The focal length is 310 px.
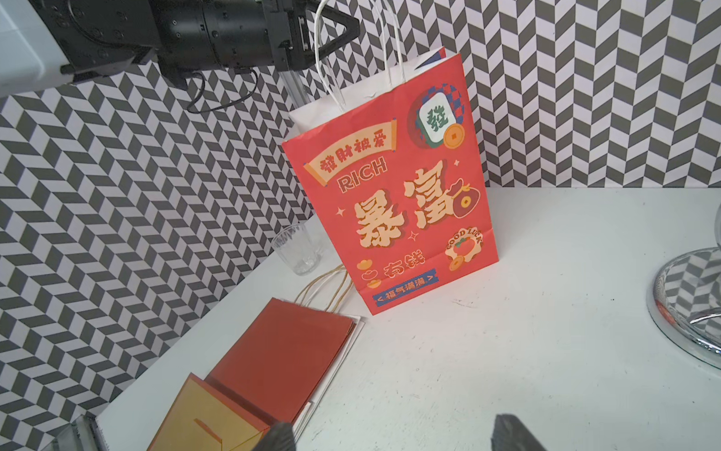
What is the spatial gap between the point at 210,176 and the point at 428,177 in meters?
0.532

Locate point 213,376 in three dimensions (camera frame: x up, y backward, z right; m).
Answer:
(-0.212, -0.446, -0.218)

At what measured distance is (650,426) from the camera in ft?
0.782

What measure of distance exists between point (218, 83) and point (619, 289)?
0.810 meters

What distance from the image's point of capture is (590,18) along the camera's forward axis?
408 millimetres

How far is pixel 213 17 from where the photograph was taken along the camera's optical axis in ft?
1.067

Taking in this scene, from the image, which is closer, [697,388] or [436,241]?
[697,388]

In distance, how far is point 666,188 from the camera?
0.445 meters

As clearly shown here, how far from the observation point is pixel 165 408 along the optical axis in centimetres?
44.5

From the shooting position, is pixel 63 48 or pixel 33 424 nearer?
pixel 63 48

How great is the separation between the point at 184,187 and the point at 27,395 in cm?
40.4

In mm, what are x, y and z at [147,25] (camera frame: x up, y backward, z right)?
(165, -300, -191)

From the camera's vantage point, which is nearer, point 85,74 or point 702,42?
point 85,74

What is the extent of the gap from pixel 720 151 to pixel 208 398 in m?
0.722

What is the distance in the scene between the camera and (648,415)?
9.64 inches

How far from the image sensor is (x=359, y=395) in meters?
0.352

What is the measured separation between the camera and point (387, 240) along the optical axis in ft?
1.340

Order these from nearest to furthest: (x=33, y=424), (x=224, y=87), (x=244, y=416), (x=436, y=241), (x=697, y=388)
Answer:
1. (x=697, y=388)
2. (x=244, y=416)
3. (x=436, y=241)
4. (x=33, y=424)
5. (x=224, y=87)

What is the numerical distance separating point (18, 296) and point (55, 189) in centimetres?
16.1

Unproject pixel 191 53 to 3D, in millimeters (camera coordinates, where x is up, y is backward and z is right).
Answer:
(159, -332, -169)

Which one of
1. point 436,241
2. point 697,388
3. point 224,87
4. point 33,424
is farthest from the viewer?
point 224,87

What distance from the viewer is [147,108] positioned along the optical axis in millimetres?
618

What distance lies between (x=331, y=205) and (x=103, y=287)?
47.7cm
